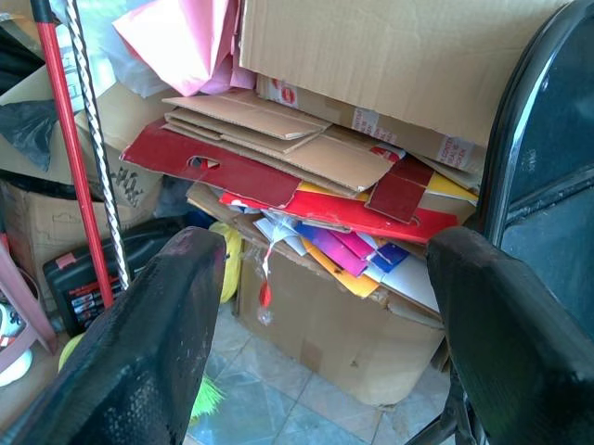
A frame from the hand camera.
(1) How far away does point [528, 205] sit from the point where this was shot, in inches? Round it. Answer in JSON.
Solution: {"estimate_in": 16}
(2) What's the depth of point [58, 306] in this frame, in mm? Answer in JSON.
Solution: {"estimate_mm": 833}
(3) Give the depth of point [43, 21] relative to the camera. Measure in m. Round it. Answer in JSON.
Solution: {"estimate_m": 0.51}
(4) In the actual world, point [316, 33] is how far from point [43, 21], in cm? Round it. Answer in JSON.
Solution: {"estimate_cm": 37}
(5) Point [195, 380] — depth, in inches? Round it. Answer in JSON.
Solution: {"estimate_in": 3}
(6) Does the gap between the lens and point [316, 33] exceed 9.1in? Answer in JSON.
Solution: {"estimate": true}
